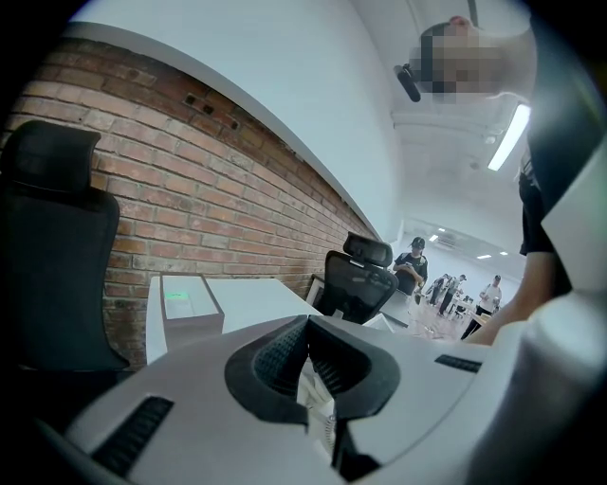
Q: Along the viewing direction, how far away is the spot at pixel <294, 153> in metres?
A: 0.696
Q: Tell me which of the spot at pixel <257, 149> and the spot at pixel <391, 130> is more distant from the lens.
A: spot at pixel <391, 130>
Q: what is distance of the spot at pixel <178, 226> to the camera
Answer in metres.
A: 0.417
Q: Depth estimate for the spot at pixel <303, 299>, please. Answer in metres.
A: 1.252
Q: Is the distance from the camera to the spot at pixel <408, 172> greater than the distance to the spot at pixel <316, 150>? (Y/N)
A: Y
